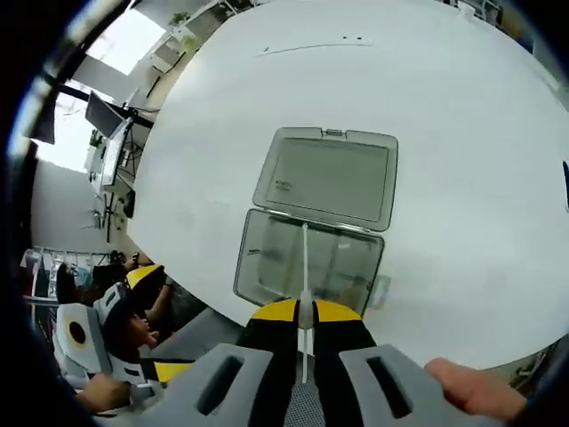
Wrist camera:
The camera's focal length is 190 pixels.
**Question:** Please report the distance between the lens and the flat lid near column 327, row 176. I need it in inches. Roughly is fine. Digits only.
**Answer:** 9

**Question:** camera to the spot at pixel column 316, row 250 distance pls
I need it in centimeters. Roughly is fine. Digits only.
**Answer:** 24

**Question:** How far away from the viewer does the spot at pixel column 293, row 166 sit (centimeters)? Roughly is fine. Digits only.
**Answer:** 24

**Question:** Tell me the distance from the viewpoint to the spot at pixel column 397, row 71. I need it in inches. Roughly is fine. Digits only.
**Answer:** 9

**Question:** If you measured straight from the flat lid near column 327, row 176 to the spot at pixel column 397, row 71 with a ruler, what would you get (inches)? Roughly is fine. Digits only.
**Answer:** 10

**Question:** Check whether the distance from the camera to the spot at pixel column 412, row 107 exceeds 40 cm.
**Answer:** no

